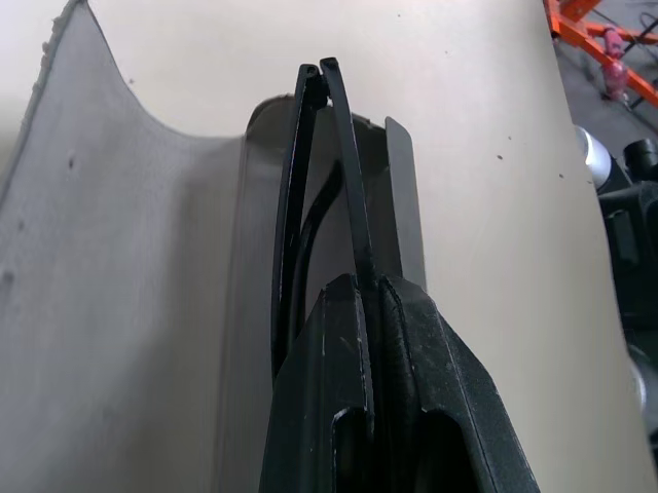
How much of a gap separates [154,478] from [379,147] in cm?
10.4

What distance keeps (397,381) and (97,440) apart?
0.236 ft

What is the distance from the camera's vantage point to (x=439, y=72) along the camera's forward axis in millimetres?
194

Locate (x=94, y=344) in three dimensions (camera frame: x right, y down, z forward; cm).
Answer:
(-5.7, 2.3, 9.6)

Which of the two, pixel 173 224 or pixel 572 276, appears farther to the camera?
pixel 572 276

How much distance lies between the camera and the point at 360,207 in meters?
0.094

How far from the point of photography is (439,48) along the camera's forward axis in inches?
7.94

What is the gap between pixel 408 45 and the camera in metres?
0.193

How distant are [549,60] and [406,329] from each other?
0.250 metres

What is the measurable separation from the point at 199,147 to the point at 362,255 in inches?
2.80

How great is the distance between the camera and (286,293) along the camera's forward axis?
0.113 m

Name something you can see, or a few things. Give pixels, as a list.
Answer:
- sunglasses (308, 184)

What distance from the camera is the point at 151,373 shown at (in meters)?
0.099

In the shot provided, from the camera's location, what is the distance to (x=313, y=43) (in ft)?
0.550

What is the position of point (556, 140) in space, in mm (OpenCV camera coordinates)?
(119, -59, 209)

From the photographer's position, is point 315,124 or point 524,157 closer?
point 315,124

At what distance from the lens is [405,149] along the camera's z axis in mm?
122

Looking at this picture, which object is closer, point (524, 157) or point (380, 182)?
point (380, 182)
